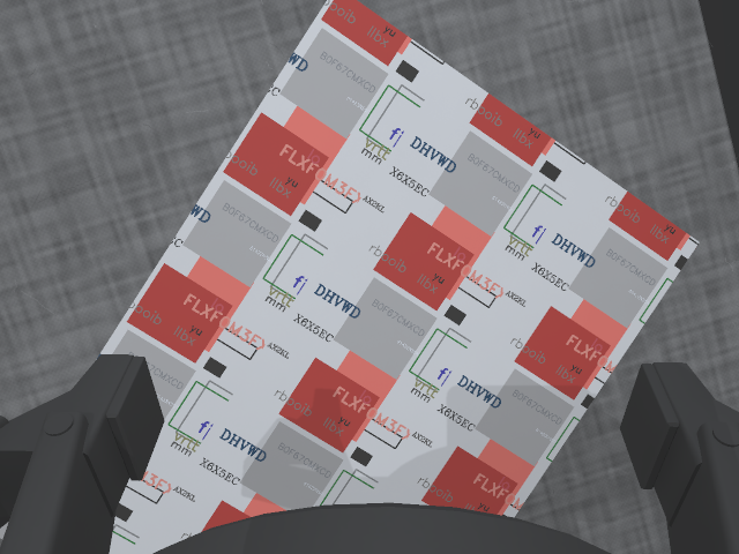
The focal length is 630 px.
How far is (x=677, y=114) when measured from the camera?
29.8 cm

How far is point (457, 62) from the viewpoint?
29.1 centimetres

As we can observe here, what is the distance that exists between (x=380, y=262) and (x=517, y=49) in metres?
0.118

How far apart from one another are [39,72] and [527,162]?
0.222 metres

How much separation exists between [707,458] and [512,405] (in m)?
0.208

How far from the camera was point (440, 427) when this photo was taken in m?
0.305

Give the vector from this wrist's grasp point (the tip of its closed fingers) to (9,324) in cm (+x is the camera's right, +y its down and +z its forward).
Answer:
(-16.7, -0.2, 16.1)

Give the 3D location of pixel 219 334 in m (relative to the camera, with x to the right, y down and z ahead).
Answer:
(-0.069, 0.027, 0.296)

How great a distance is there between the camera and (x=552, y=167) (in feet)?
0.974

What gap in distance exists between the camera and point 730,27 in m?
1.086

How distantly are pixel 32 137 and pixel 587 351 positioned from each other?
27.4 centimetres

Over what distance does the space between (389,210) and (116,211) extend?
0.406 feet

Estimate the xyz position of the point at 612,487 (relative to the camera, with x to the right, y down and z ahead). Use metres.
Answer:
(0.121, 0.105, 0.313)

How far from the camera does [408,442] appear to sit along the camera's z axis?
0.305m

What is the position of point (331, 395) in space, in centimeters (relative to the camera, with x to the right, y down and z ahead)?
(-1.8, 5.6, 30.1)

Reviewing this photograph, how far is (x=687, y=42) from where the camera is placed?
29.5 centimetres

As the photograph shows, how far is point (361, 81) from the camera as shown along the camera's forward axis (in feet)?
0.948

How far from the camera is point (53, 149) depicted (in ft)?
0.935

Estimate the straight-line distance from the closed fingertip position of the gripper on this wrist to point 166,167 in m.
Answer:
0.199

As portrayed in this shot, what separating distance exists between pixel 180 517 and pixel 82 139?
0.180m
